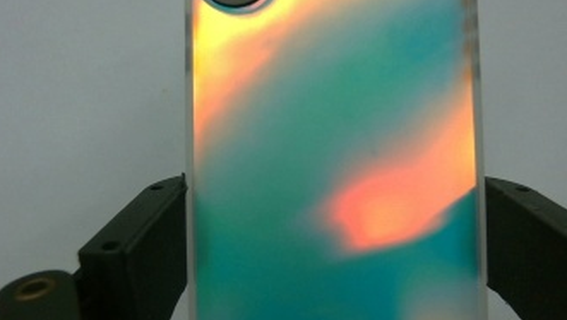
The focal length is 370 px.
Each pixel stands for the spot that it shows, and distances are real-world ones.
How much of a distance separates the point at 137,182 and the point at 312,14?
12.7cm

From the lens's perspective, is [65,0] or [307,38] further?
[65,0]

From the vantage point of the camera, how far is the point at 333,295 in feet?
0.26

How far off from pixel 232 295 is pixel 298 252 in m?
0.02

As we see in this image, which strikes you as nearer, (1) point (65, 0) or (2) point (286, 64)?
(2) point (286, 64)

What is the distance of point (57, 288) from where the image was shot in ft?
0.20

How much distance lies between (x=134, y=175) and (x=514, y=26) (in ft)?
0.74

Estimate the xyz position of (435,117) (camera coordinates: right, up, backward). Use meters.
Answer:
(0.033, 0.009, -0.080)

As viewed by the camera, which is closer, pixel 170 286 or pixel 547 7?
pixel 170 286

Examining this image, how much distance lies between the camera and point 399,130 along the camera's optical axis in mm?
80

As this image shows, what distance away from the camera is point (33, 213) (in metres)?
0.17

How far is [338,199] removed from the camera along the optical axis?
0.262 feet

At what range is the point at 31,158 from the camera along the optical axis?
7.14 inches

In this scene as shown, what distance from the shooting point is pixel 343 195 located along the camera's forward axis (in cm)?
8.0

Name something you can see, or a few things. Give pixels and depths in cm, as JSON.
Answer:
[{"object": "phone case", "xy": [334, 178], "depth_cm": 8.0}]

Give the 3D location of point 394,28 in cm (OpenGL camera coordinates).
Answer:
(2.4, 2.9, -8.0)

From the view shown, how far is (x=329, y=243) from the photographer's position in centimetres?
8.0

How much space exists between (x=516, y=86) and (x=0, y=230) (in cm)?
26.1
